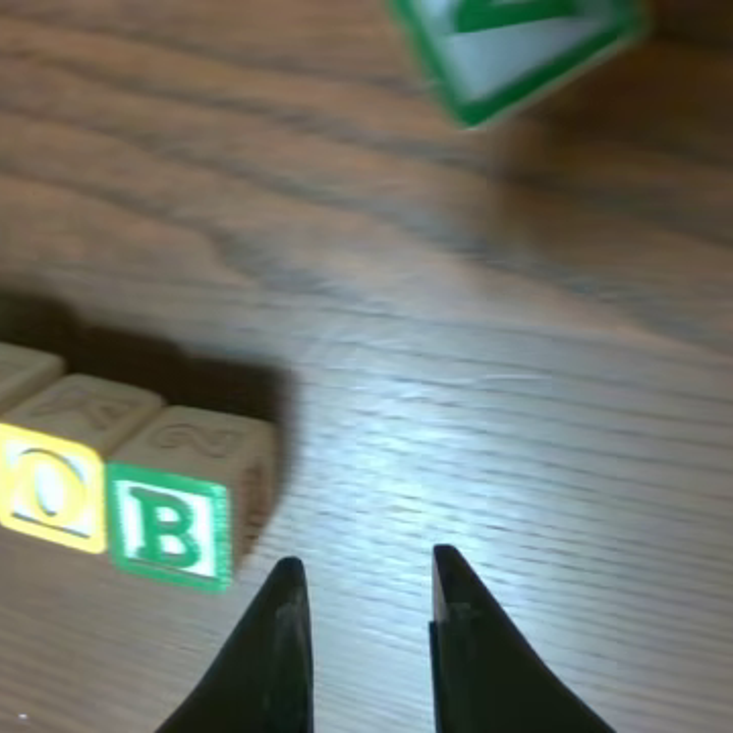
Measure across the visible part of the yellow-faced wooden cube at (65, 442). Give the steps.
Physical span ≈ 4.1 cm
Opposite edges: (29, 534), (91, 376)
Apparent span = √((91 − 29)² + (534 − 376)²) = 170 px
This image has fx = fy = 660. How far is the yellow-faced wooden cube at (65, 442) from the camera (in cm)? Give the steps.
Depth = focal length × physical span ÷ apparent span = 660 × 4.1 ÷ 170 = 15.9 cm
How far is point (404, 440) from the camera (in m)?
0.159
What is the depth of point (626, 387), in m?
0.140
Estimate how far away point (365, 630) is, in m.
0.183
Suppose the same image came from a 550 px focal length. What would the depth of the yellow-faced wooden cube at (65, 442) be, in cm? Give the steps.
Depth = focal length × physical span ÷ apparent span = 550 × 4.1 ÷ 170 = 13.3 cm
